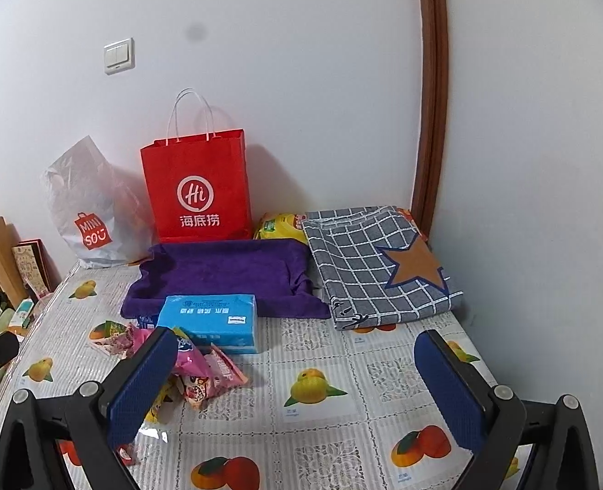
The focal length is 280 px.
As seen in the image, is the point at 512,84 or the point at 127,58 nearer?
the point at 512,84

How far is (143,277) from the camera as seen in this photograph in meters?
0.504

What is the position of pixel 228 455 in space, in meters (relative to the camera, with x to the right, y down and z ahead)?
(-0.088, 0.256, 0.264)

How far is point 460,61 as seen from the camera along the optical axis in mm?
485

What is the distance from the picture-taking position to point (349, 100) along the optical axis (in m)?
0.629

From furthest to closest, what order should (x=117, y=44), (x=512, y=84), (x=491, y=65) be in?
(x=117, y=44)
(x=491, y=65)
(x=512, y=84)

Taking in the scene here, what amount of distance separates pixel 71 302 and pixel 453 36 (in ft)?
3.624

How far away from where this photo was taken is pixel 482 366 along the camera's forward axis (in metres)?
0.367

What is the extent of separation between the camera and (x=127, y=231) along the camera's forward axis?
0.567 m

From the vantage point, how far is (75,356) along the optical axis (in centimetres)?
35.4

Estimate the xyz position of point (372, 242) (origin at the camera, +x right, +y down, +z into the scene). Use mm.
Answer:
(163, -6, 634)

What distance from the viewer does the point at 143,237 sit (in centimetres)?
61.1

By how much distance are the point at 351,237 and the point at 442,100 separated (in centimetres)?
43.2

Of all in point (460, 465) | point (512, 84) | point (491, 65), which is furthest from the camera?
point (491, 65)

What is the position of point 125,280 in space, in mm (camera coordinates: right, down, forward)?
(-404, 81, 553)

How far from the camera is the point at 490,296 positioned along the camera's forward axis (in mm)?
502

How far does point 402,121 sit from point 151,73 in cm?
65.5

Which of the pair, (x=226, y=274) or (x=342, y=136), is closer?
(x=226, y=274)

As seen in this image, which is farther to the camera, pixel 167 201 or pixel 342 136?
pixel 342 136

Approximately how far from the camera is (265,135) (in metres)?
0.651

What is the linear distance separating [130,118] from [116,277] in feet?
1.319

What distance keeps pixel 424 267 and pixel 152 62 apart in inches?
31.09

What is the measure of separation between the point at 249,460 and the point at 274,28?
0.812m
